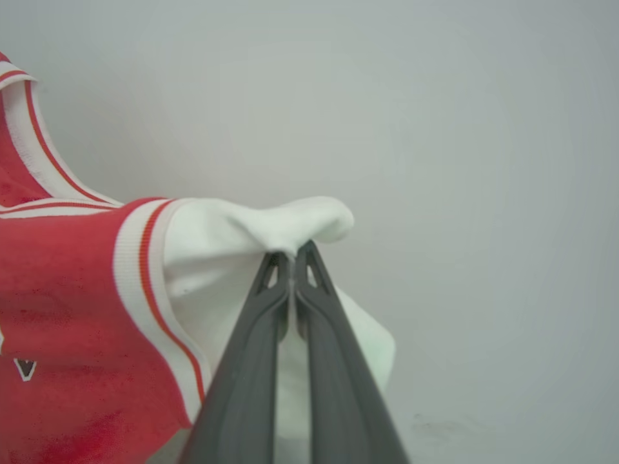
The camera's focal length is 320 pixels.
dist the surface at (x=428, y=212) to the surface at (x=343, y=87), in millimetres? Approx. 157 millimetres
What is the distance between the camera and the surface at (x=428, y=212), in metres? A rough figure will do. Approx. 0.34 metres
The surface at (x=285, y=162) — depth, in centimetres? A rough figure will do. Approx. 34 centimetres
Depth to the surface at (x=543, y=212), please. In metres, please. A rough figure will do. Approx. 0.32 metres
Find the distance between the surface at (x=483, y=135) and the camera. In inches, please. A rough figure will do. Approx. 12 inches
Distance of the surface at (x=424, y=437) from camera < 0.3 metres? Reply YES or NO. NO
